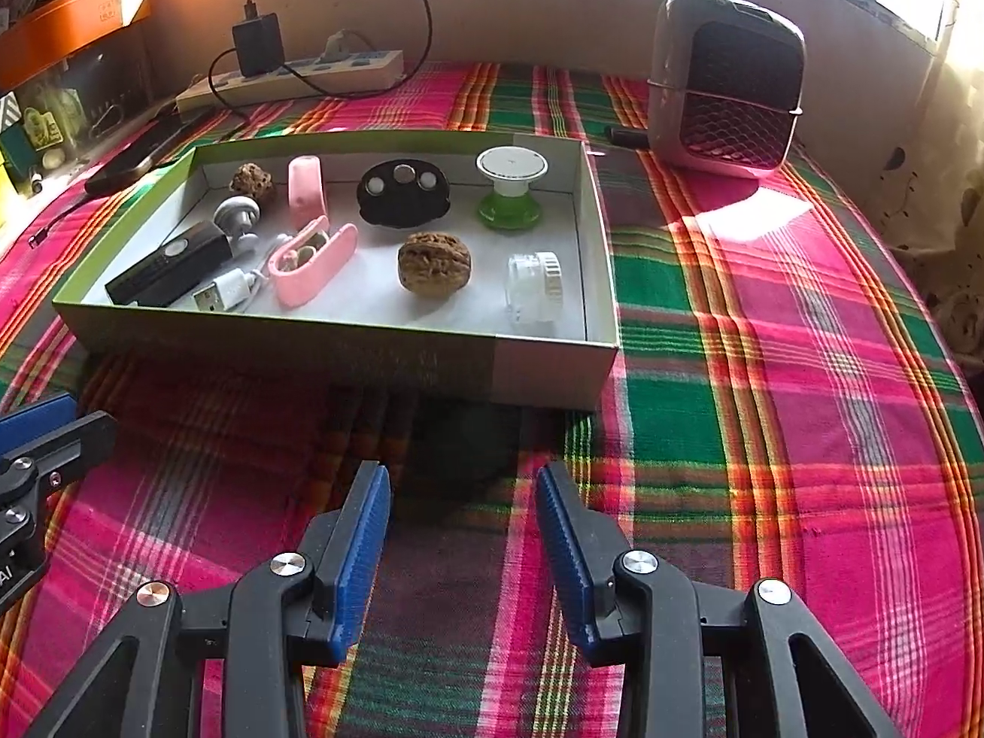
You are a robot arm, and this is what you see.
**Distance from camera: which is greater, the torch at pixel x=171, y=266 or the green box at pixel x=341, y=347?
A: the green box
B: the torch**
B

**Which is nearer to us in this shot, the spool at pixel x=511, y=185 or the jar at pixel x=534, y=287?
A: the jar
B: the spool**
A

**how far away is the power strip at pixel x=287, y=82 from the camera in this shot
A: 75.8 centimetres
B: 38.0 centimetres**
B

